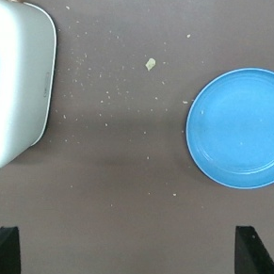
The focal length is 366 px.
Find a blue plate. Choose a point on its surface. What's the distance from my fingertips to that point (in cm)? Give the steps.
Where the fingertips would meet: at (128, 234), depth ≈ 16.4 cm
Blue plate: at (247, 128), depth ≈ 60.0 cm
Ahead = object depth − fingertip depth = 60.0 − 16.4 = 43.6 cm
Right of the fingertips ≈ 16.8 cm
Down from the fingertips ≈ -0.9 cm
Straight-line distance = √(ahead² + right² + down²) = √(43.6² + 16.8² + (-0.9)²) = 46.7 cm
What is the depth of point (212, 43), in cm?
58.5
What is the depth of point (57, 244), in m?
0.638
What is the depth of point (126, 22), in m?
0.580
